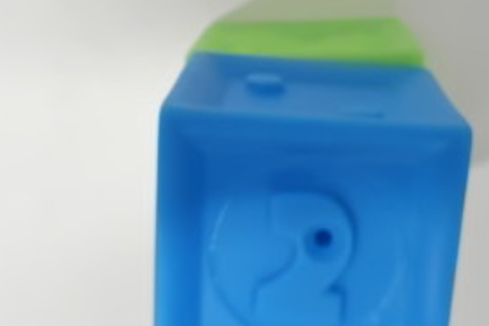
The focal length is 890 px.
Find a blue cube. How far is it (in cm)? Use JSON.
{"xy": [314, 176], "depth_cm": 15.6}
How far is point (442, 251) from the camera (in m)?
0.16
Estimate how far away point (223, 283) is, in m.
0.16
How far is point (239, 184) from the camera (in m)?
0.16
